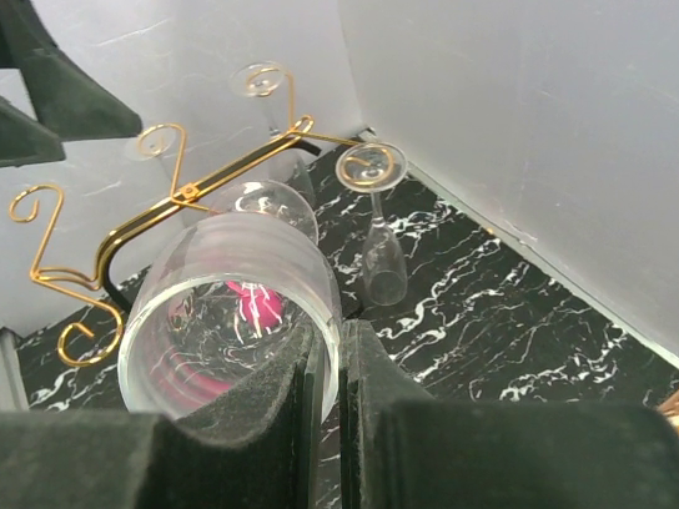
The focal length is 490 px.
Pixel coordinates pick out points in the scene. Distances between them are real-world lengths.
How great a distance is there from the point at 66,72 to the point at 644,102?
499 mm

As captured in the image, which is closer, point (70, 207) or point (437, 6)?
point (437, 6)

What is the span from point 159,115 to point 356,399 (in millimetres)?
771

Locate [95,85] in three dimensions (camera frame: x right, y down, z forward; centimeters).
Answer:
(-16.7, -11.6, 34.5)

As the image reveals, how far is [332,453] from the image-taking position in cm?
58.7

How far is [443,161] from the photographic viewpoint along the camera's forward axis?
0.819 m

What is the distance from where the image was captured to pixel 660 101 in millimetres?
454

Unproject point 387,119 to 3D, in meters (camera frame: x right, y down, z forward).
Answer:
(0.088, -0.247, 0.904)

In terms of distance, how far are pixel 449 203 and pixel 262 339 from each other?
672 mm

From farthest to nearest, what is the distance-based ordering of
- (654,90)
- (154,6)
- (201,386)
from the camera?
(154,6) > (654,90) > (201,386)

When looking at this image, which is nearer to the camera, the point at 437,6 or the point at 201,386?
the point at 201,386

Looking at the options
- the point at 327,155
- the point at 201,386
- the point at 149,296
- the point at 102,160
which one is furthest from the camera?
the point at 327,155

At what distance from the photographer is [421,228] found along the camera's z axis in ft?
2.577

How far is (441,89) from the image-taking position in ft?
2.386

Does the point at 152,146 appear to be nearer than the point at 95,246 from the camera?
Yes

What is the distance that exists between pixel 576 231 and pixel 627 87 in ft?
0.689

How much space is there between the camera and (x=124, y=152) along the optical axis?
0.772 metres

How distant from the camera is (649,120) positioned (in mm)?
472

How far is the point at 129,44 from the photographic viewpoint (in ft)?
2.263

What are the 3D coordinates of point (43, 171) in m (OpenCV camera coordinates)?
(-0.425, -0.119, 0.722)

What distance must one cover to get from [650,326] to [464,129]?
0.368 meters

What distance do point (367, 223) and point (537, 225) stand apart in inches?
10.47

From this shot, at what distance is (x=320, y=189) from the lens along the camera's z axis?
89.2cm
